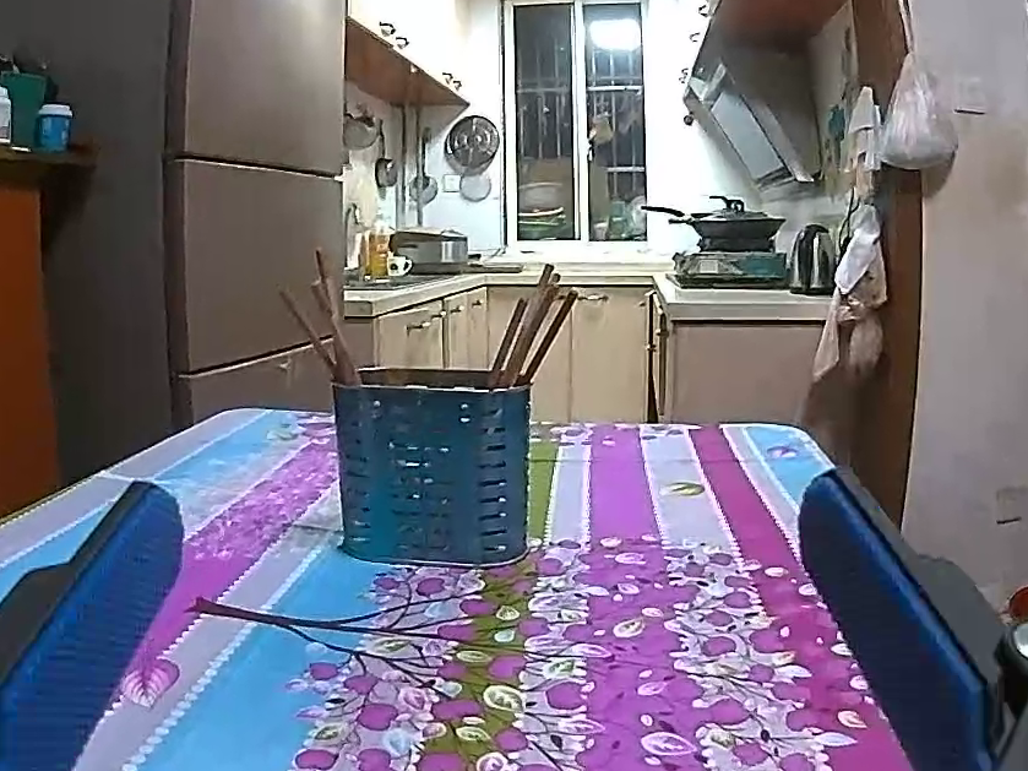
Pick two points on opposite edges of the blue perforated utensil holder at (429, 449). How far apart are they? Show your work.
Real size ≈ 14.1 cm
Opposite edges: (339, 466), (526, 469)
Size in pixels = √((526 − 339)² + (469 − 466)²) = 187 px
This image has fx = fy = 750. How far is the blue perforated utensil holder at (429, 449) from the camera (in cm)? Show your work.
Distance from the camera = focal length × real size / size in pixels = 750 × 14.1 / 187 = 56.6 cm
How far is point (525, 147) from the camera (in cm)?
398.2
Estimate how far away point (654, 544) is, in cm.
56.9
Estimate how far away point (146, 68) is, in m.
1.13
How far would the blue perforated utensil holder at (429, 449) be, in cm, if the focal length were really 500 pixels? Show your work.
Distance from the camera = focal length × real size / size in pixels = 500 × 14.1 / 187 = 37.7 cm
